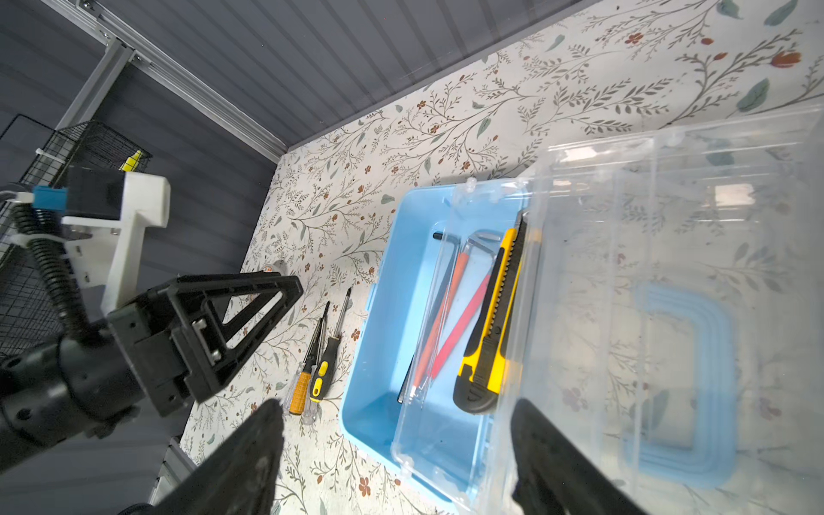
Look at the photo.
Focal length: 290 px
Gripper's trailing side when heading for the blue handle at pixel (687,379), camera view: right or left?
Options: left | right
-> left
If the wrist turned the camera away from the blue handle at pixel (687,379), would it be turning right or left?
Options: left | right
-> left
